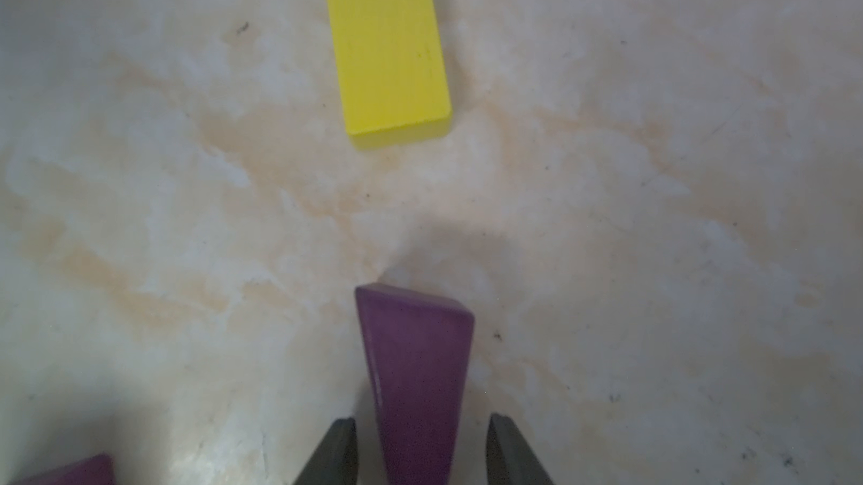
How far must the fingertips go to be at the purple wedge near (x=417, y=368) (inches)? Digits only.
1.3

